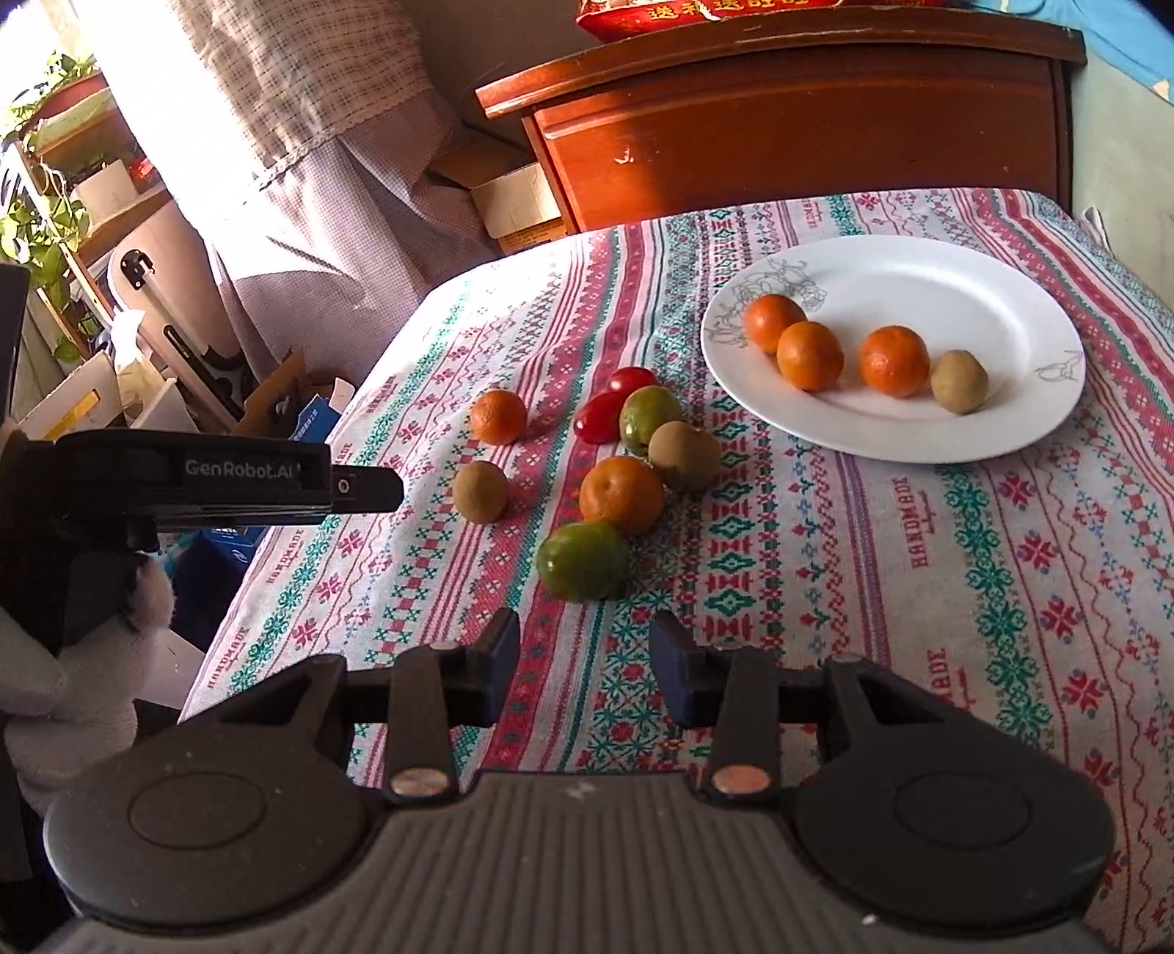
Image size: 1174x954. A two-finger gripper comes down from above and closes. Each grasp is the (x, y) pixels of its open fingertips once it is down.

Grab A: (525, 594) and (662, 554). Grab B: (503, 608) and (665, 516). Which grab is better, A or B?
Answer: A

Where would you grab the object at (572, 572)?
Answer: [[509, 602], [677, 541]]

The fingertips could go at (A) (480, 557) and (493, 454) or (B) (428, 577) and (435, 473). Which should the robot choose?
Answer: A

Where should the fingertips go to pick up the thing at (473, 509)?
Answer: [[445, 531], [530, 471]]

